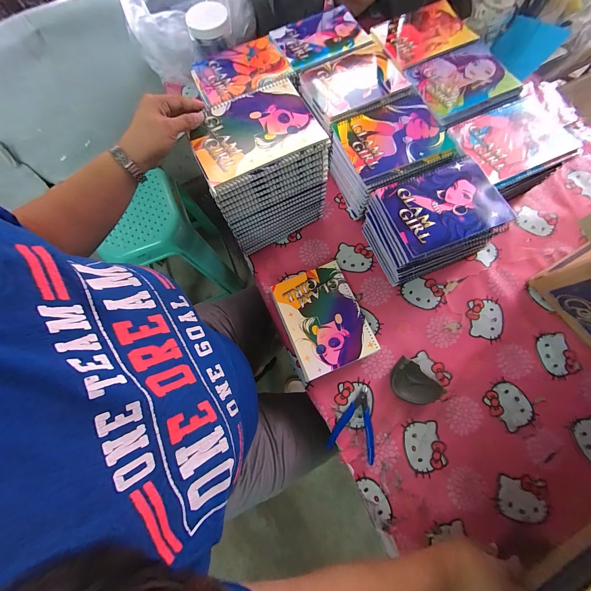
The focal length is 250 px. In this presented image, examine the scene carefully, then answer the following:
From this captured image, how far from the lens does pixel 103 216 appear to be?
371 millimetres

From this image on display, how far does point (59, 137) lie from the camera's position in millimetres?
759

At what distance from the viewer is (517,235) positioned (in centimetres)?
54.6

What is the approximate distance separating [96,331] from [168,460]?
0.412 feet

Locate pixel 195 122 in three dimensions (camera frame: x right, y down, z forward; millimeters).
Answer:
(-159, -275, 394)

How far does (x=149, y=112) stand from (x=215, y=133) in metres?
0.092

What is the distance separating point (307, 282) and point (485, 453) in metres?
0.438

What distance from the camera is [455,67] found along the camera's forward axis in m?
0.534

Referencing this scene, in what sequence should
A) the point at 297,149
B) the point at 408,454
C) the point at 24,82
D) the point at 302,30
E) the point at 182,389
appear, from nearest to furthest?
the point at 182,389, the point at 297,149, the point at 408,454, the point at 302,30, the point at 24,82

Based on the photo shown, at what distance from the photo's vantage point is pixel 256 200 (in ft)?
1.403

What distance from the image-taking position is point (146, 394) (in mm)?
209

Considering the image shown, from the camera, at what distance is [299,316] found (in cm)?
49.0

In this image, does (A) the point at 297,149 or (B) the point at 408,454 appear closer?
(A) the point at 297,149

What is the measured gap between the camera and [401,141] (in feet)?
1.607

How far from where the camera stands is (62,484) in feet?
0.494

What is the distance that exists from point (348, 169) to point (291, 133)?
0.162 metres

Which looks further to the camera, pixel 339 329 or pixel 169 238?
pixel 169 238

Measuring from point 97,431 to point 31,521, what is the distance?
0.052 metres

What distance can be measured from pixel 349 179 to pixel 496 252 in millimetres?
355

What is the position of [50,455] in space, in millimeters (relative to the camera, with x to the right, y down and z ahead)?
(-150, 98, 152)

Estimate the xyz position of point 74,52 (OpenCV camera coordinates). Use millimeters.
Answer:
(-582, -641, 655)

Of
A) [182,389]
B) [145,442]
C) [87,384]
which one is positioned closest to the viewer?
[87,384]

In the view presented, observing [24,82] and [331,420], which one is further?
[24,82]
